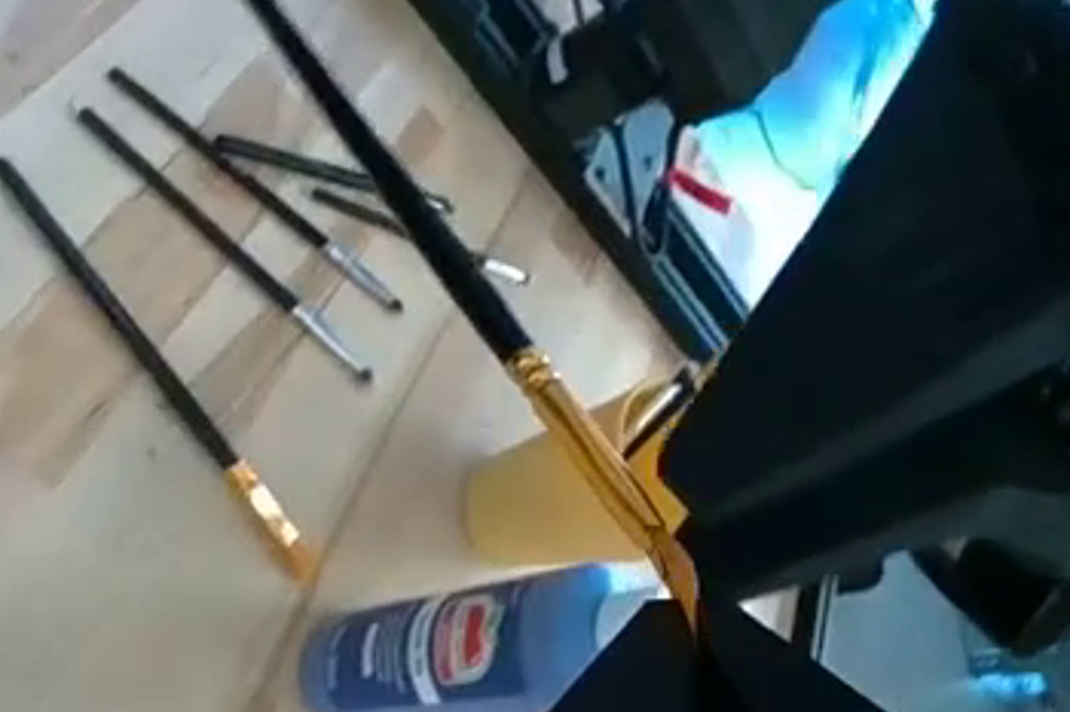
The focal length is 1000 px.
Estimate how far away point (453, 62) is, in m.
0.542
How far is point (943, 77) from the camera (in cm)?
13.8
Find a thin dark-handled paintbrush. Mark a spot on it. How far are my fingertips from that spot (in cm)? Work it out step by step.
Where the fingertips would meet: at (713, 652), depth ≈ 10.9 cm
Thin dark-handled paintbrush: at (270, 517), depth ≈ 38.9 cm
Ahead = object depth − fingertip depth = 38.9 − 10.9 = 28.0 cm
Right of the fingertips ≈ -14.6 cm
Down from the fingertips ≈ -0.5 cm
Distance = √(ahead² + right² + down²) = √(28.0² + (-14.6)² + (-0.5)²) = 31.6 cm
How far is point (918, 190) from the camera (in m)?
0.135
